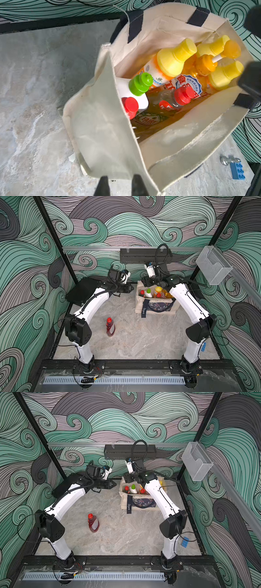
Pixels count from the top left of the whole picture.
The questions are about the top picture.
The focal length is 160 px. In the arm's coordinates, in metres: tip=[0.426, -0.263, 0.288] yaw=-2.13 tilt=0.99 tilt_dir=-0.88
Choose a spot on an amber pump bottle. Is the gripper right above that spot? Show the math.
Amber pump bottle: pixel (208, 63)
Spot straight below the gripper: (62, 174)
Offset right in the image ≈ 0.210 m
Offset up in the image ≈ 0.174 m
Image right, in the arm's axes = (cos(yaw), sin(yaw)) = (cos(-2.13), sin(-2.13)) = (-0.531, -0.848)
Image up, in the arm's axes = (-sin(yaw), cos(yaw)) = (0.848, -0.531)
Move = offset right · image right + offset up · image up = 0.210 · (-0.531, -0.848) + 0.174 · (0.848, -0.531) = (0.036, -0.270) m
Goal = tip + move = (0.426, -0.263) + (0.036, -0.270) = (0.462, -0.533) m
Length of the move = √(0.036² + (-0.270)²) = 0.272 m
Lined up (within 0.02 m)? 0.272 ≥ 0.02, so no
